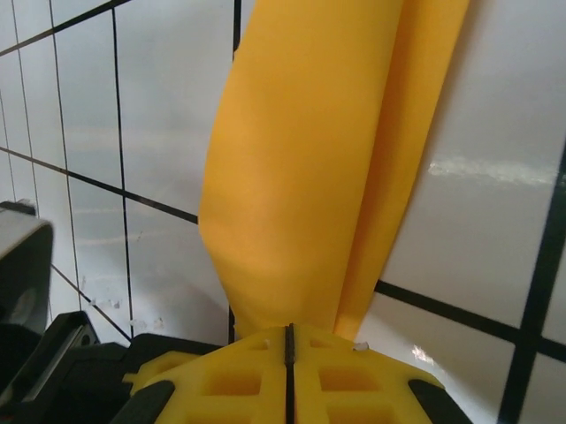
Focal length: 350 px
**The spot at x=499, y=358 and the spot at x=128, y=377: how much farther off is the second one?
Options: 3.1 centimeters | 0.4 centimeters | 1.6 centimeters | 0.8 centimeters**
3.1 centimeters

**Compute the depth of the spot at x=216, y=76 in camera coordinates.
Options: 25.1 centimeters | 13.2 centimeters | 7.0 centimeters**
13.2 centimeters

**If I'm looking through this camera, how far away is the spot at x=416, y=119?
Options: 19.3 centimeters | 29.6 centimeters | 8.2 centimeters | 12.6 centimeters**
8.2 centimeters

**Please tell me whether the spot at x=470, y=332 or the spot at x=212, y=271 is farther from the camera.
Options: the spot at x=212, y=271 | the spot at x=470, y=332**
the spot at x=212, y=271

